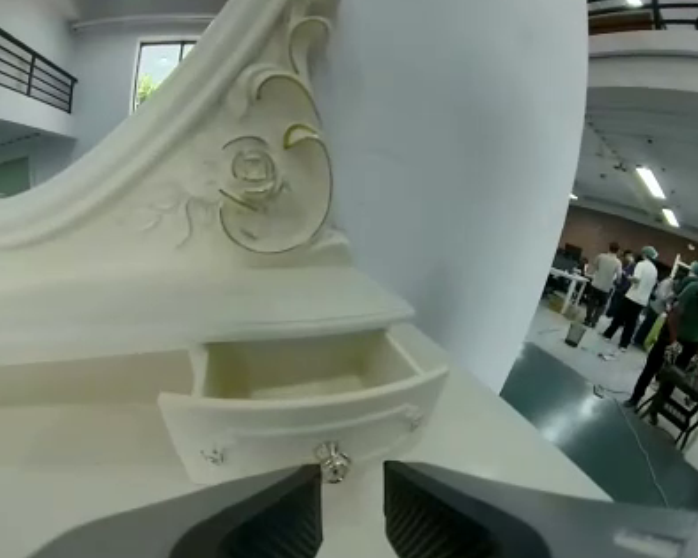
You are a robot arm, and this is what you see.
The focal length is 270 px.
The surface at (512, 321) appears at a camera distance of 599 millimeters.
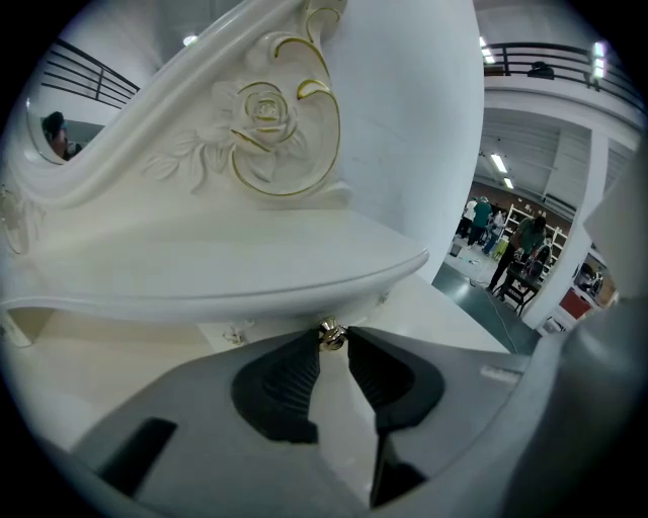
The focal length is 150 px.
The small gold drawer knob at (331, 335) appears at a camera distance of 107 millimeters.
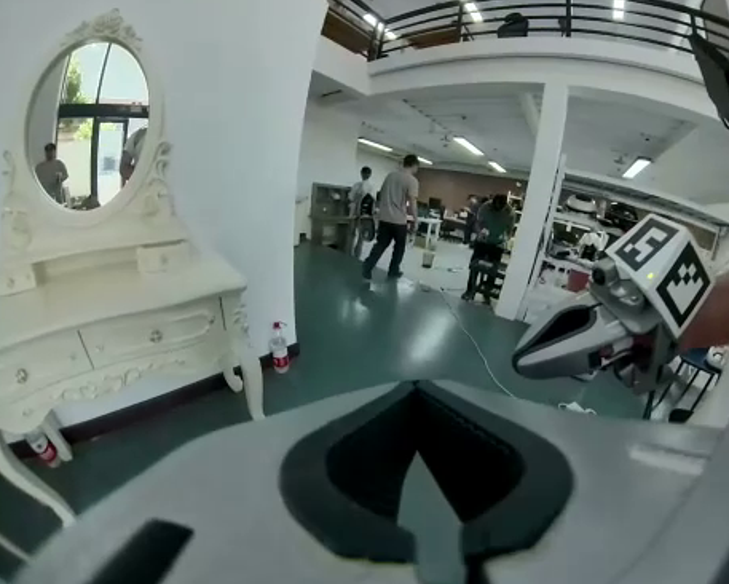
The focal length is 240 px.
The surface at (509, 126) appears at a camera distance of 3100 millimeters.
